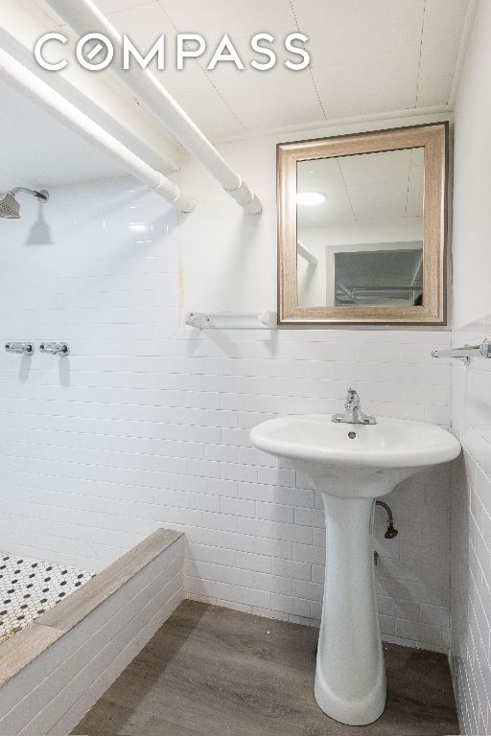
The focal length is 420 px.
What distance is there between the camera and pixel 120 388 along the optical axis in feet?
7.00

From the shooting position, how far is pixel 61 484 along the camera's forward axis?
2.28 meters

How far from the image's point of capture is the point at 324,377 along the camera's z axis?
5.95 feet

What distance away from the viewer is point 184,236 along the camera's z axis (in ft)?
6.55

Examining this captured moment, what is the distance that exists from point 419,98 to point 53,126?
146 cm

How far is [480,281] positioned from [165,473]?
1.59 metres

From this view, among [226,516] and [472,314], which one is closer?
[472,314]

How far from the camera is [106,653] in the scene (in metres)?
1.53

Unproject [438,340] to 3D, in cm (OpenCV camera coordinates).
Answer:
(77, -11, 166)

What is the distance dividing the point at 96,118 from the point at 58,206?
0.80 m

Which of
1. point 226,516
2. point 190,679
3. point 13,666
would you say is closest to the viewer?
point 13,666

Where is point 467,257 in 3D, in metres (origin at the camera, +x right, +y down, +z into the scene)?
(0.71, -0.35, 1.33)

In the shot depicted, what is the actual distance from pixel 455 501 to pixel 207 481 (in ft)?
3.50

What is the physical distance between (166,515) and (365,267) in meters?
1.50

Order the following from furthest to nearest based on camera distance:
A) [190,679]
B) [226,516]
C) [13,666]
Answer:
[226,516], [190,679], [13,666]

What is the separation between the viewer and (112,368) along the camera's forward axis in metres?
2.15

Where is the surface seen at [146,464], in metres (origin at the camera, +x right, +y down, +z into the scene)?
(-0.50, 0.49, 2.10)

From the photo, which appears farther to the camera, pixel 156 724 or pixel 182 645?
pixel 182 645

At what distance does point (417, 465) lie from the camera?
119cm

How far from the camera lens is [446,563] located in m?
1.68

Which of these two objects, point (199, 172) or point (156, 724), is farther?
point (199, 172)

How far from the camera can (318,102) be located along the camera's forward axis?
1.65m

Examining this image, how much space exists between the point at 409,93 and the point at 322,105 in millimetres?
328
